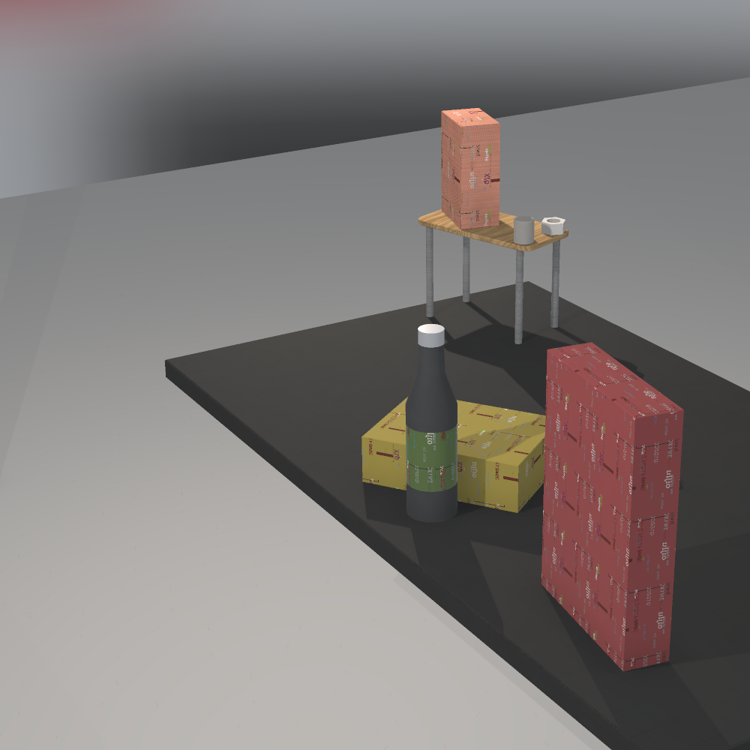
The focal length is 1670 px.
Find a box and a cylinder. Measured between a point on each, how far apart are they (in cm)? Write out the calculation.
Box: at (483, 454), depth ≈ 197.2 cm
Cylinder: at (523, 230), depth ≈ 238.9 cm
Gap in the image plane ≈ 31.3 cm
Depth gap = 238.9 − 197.2 = 41.7 cm
Straight-line distance = √(gap in the image plane² + depth gap²) = √(31.3² + 41.7²) = 52.1 cm
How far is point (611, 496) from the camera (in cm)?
161.6
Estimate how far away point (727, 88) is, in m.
7.633
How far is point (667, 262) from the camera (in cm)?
539.7
